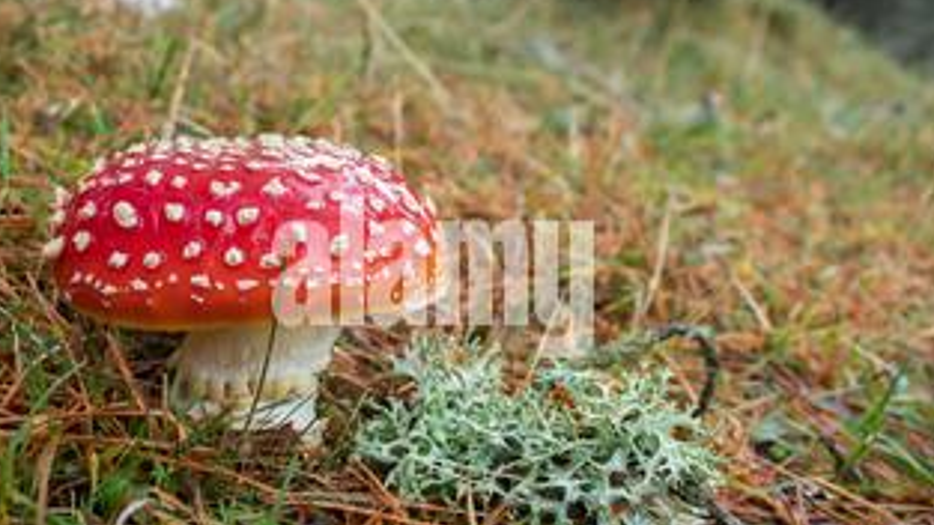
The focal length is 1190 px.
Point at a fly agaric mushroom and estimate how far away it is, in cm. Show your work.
Position in the image: (246, 261)
Edges: (43, 252), (434, 269)
Size in the image = √((434 − 43)² + (269 − 252)²) = 391 px
Actual size ≈ 9.9 cm
Distance from the camera = focal length × actual size / size in the image = 1190 × 9.9 / 391 = 30.1 cm
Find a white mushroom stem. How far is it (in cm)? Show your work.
Position in the image: (255, 374)
Edges: (174, 383), (326, 365)
Size in the image = √((326 − 174)² + (383 − 365)²) = 153 px
Actual size ≈ 4.3 cm
Distance from the camera = focal length × actual size / size in the image = 1190 × 4.3 / 153 = 33.4 cm
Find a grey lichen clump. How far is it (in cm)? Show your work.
Position in the image: (550, 445)
Edges: (380, 407), (717, 481)
Size in the image = √((717 − 380)² + (481 − 407)²) = 345 px
Actual size ≈ 9.2 cm
Distance from the camera = focal length × actual size / size in the image = 1190 × 9.2 / 345 = 31.7 cm
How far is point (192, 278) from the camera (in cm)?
29.1
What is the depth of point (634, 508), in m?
0.305
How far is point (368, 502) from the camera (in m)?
0.313
